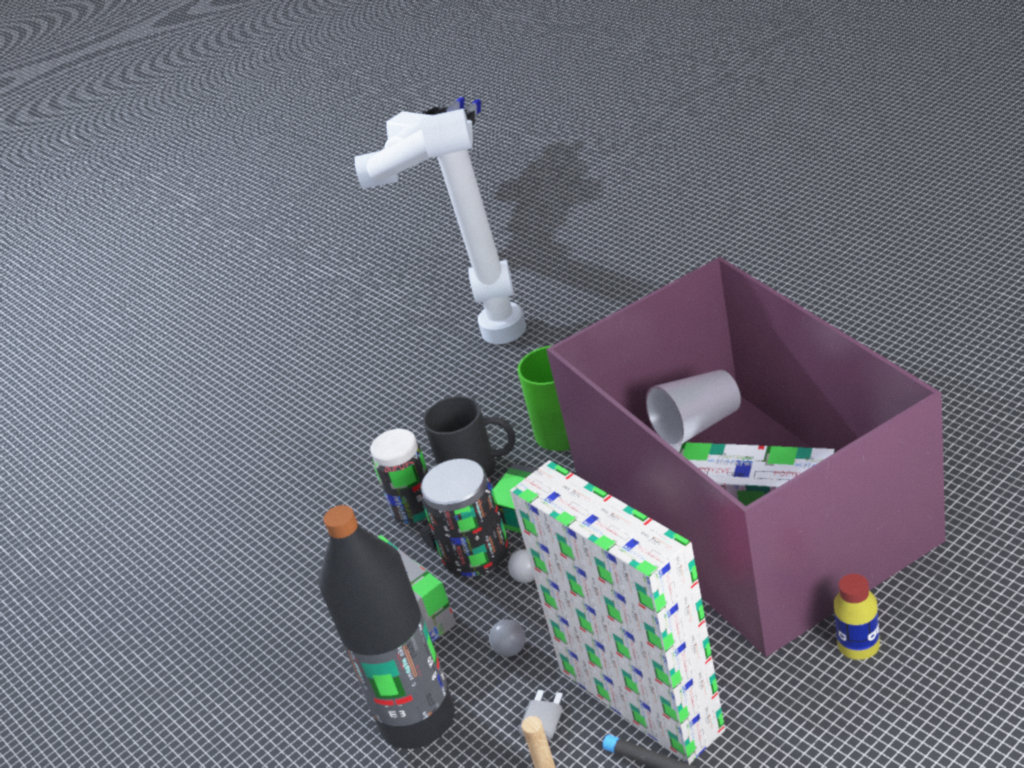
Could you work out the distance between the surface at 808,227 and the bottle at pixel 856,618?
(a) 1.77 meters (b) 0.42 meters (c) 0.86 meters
c
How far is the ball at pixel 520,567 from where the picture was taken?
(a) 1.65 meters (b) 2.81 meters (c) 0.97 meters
a
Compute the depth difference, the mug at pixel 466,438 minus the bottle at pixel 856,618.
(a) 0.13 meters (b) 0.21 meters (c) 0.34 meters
c
